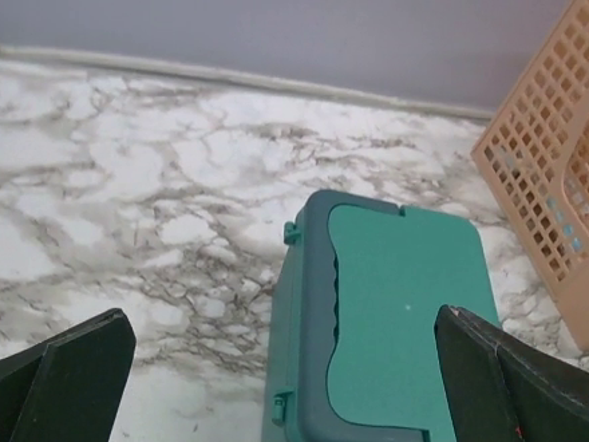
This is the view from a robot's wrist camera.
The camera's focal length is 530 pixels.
- In this picture, how far from the camera is pixel [118, 83] (meters)?
- About 0.684 meters.
- In this picture, how far from the camera is pixel [289, 438] (meters)?
- About 0.308 meters.
- In this picture, how far from the camera is pixel [214, 101] (meters)?
- About 0.704 meters.
- In this picture, how far from the camera is pixel [491, 182] (meters)?
- About 0.717 meters.
- In this picture, how far from the camera is pixel [372, 399] (meters)?
- About 0.315 meters.
